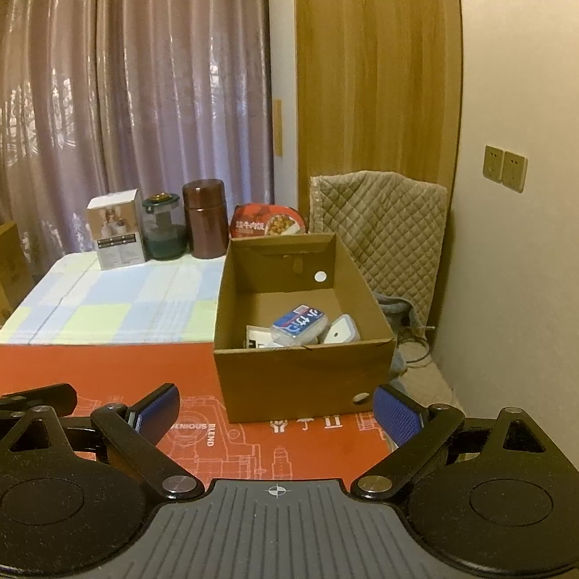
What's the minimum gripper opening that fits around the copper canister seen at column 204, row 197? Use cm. 10.7
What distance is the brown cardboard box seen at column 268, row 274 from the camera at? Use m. 0.681
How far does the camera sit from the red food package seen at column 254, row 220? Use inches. 32.8
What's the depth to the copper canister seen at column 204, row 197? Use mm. 780
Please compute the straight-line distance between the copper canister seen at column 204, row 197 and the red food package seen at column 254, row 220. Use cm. 13.9
